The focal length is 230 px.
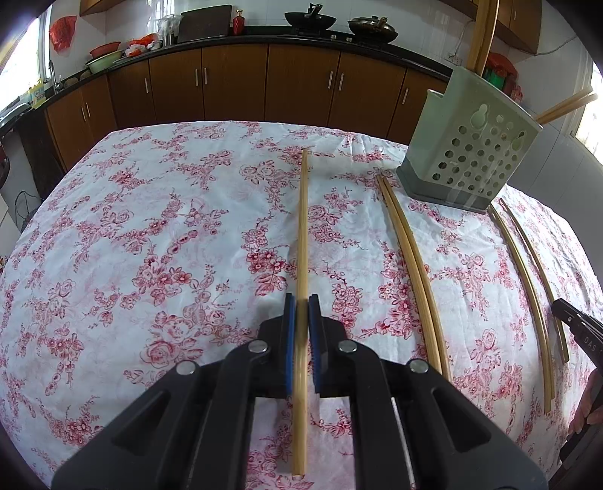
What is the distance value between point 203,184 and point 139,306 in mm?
119

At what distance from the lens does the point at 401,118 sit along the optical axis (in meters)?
1.148

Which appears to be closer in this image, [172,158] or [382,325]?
[382,325]

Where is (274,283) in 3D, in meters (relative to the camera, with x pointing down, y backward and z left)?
(0.022, -0.138, 0.016)

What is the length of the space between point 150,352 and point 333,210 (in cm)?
16.5

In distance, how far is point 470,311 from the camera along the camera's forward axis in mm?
138

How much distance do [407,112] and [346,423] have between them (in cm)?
148.3

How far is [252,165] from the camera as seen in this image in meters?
0.214

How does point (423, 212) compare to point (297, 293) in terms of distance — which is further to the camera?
point (423, 212)

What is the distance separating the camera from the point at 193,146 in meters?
0.233

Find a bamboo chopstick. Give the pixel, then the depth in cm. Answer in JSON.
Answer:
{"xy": [302, 226], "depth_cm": 16.5}

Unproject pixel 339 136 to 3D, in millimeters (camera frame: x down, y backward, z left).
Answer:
(-146, -282, -52)

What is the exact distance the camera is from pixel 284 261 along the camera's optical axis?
0.149 meters

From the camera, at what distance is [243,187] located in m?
0.191

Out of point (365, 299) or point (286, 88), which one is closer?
point (365, 299)

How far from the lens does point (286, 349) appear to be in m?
0.080

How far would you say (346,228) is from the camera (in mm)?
174

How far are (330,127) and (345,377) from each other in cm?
140.8
